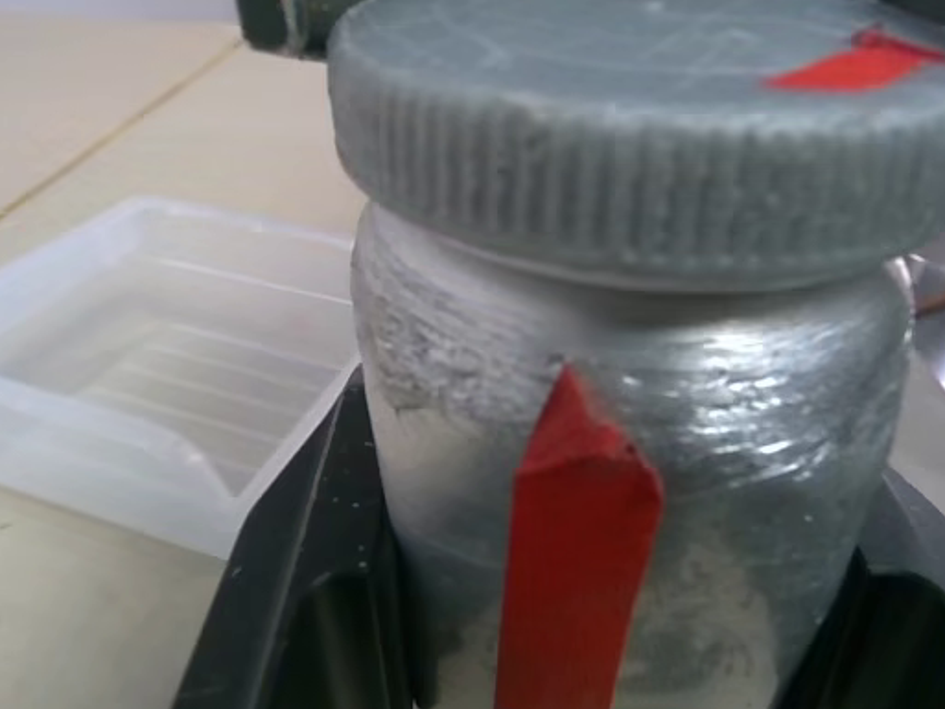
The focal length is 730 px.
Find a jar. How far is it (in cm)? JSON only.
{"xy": [594, 174], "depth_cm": 4.7}
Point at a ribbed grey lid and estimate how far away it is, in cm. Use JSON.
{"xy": [573, 118], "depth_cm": 4.7}
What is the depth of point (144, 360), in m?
0.224
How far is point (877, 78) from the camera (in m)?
0.053
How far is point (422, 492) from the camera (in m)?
0.058
